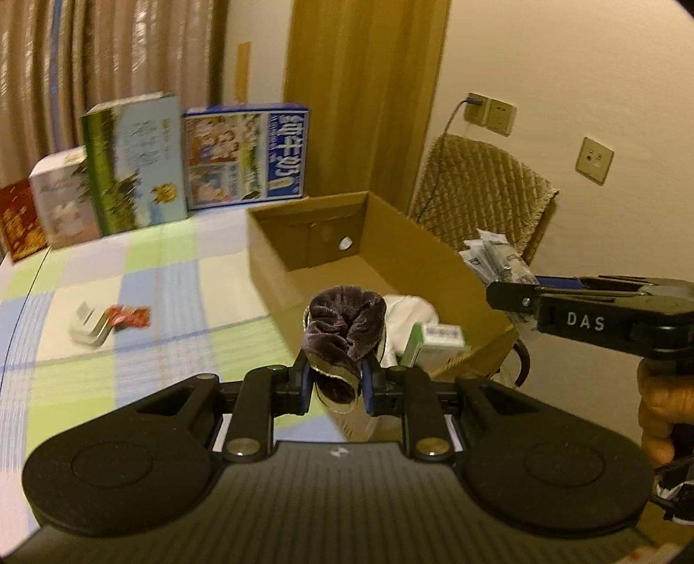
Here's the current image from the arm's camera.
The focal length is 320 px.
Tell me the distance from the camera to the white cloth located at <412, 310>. 429 millimetres
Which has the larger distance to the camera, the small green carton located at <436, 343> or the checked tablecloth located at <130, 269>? The checked tablecloth
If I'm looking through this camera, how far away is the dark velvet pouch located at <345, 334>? 139 millimetres
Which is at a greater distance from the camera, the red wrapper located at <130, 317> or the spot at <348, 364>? The red wrapper located at <130, 317>
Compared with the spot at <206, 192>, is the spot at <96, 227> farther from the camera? No
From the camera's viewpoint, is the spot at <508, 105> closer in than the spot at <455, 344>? No
